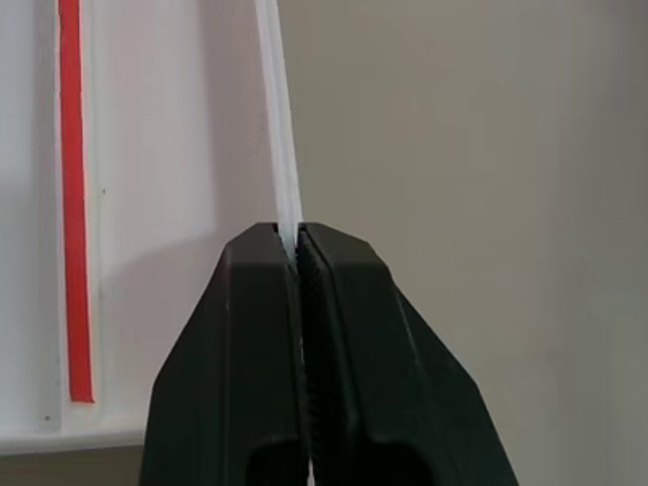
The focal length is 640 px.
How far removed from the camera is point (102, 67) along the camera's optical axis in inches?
5.30

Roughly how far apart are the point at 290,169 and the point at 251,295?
34 millimetres

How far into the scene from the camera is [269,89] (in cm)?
11.0

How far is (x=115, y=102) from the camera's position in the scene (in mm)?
133

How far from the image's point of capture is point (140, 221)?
0.126m

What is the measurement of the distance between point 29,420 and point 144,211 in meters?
0.045

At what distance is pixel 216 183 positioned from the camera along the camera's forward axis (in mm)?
128

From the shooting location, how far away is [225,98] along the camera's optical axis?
134mm

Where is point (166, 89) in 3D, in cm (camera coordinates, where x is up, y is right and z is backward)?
(3.3, -3.4, -13.5)

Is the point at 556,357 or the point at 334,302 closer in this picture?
the point at 334,302

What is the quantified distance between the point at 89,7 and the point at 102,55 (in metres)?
0.014

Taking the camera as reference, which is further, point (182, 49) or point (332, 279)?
point (182, 49)

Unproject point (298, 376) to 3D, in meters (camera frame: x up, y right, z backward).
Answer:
(-0.013, -0.003, -0.065)

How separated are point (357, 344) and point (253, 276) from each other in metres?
0.016

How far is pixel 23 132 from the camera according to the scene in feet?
0.420

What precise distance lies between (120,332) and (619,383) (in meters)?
0.093

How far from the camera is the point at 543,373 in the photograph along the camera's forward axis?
0.125 meters

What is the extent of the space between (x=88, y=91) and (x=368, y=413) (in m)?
0.102

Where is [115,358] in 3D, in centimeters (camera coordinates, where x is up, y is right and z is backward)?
(-2.2, -3.9, -11.8)

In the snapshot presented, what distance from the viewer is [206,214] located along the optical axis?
0.415 ft
